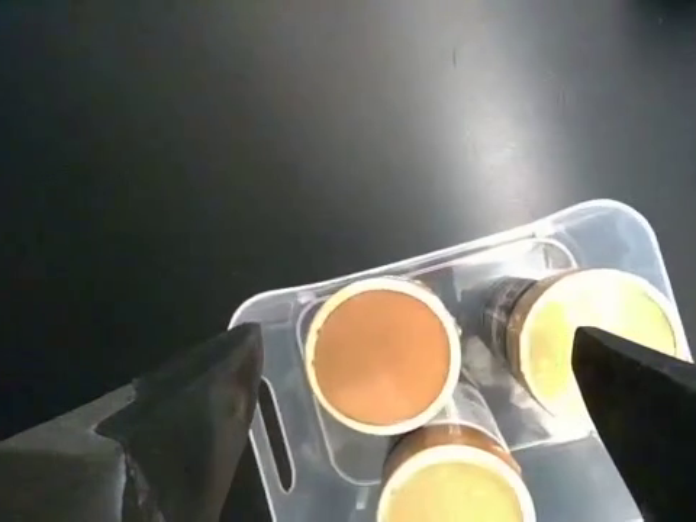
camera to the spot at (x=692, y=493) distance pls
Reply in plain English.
In camera coordinates, the spot at (x=692, y=493) has a depth of 0.068 m.

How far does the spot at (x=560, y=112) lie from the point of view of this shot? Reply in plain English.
In this image, the depth of the spot at (x=560, y=112) is roughly 0.272 m.

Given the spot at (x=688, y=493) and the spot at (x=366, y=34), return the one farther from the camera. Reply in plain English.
Of the spot at (x=688, y=493) and the spot at (x=366, y=34), the more remote from the camera is the spot at (x=366, y=34).

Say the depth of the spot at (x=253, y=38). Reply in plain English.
The camera is separated from the spot at (x=253, y=38) by 0.305 m.

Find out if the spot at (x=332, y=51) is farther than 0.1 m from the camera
yes

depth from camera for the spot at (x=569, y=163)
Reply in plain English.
The scene depth at the spot at (x=569, y=163) is 0.270 m.

